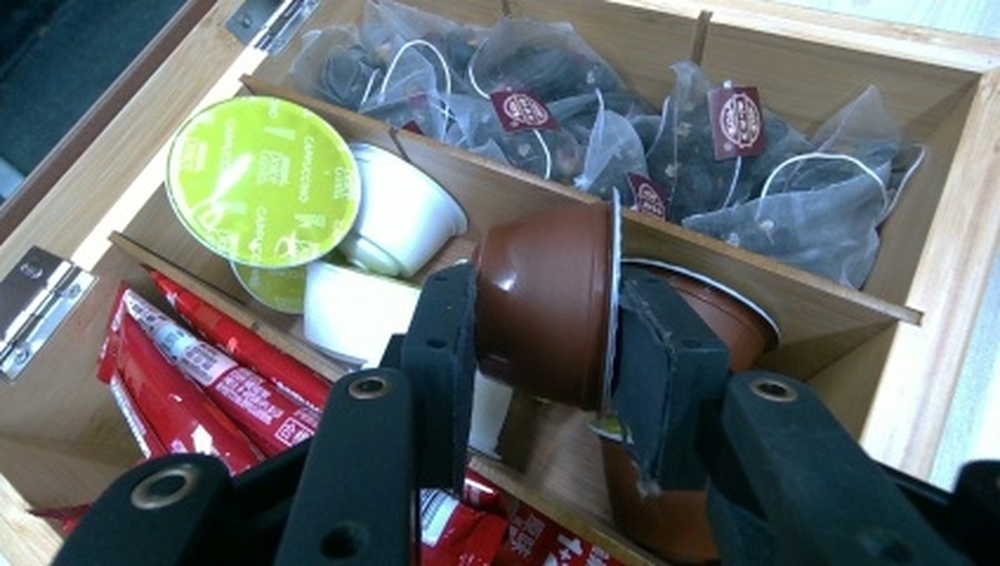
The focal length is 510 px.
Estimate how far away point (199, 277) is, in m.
0.189
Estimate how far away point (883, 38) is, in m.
0.133
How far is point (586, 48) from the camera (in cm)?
17.1
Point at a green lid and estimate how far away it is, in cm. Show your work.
Position in the image: (262, 170)
Opposite edges: (264, 97), (264, 265)
Size in pixels = 265 - 97 = 168 px
Physical size ≈ 5.2 cm
Depth = focal length * physical size / size in pixels = 510 * 5.2 / 168 = 15.8 cm
